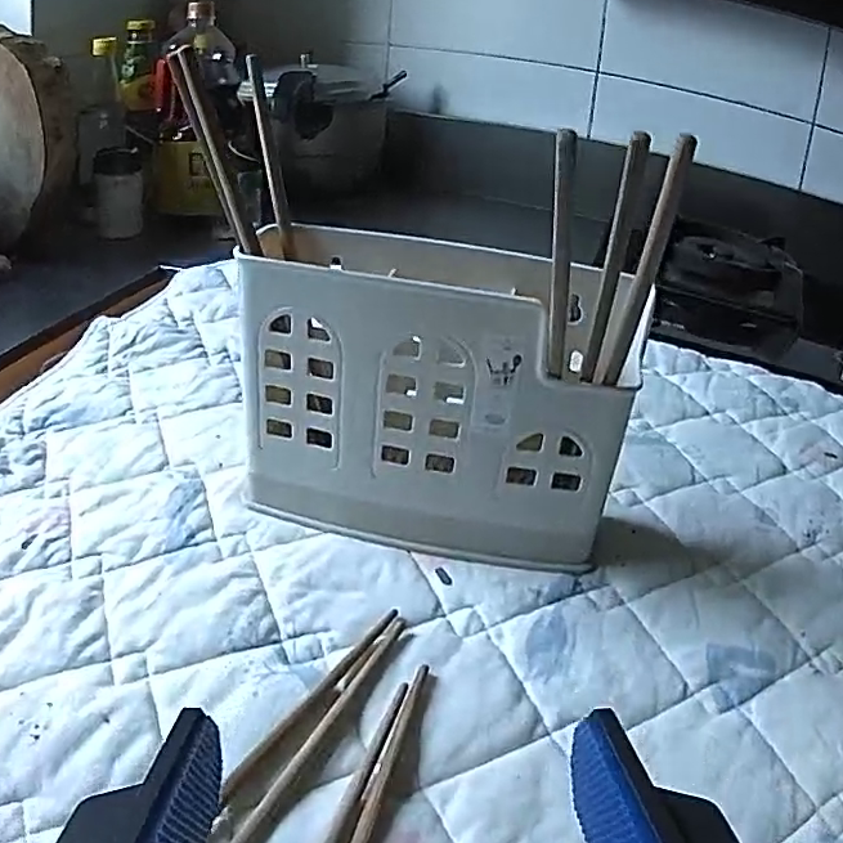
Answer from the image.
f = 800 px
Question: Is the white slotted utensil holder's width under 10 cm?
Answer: no

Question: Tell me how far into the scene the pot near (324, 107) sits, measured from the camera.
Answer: 92.9 cm

